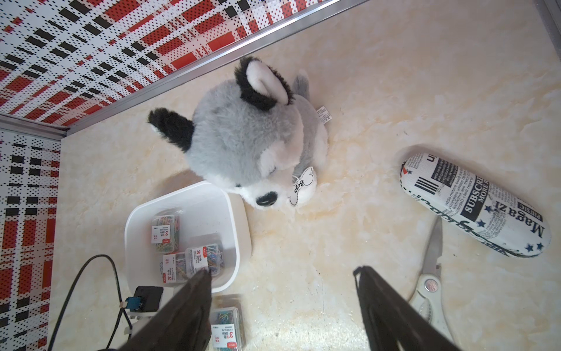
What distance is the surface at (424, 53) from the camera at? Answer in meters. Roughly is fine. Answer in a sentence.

The camera sees the surface at (424, 53) at a depth of 0.31 meters.

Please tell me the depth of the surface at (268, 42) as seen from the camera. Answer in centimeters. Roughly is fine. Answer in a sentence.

The distance between the lens and the surface at (268, 42) is 42 centimeters.

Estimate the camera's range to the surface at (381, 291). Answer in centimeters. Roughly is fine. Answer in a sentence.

In camera coordinates, the surface at (381, 291) has a depth of 8 centimeters.

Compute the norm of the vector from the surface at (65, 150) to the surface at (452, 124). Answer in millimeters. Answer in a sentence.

distance from the surface at (65, 150) to the surface at (452, 124) is roughly 976 millimeters

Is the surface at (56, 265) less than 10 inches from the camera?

nope

